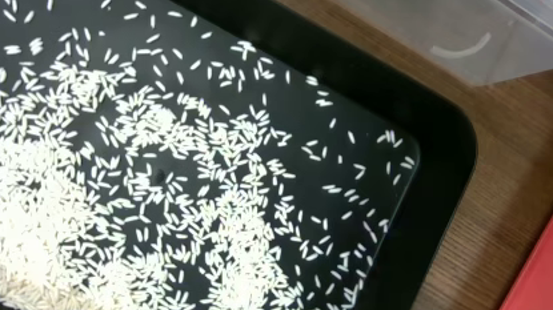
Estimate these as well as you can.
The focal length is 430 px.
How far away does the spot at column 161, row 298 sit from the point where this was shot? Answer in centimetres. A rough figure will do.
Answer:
About 22 cm from the camera.
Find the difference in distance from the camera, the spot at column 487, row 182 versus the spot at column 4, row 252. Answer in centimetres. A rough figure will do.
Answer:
About 4 cm.
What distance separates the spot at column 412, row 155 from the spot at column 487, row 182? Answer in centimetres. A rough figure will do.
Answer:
I get 5 cm.
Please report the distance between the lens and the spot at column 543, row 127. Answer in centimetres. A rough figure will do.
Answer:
Somewhere near 25 cm.
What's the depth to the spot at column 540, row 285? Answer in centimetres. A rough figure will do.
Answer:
About 24 cm.
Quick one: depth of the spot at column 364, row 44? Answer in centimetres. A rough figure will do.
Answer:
I'd say 24 cm.
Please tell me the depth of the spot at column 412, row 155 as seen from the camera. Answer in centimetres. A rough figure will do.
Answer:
Close to 24 cm.
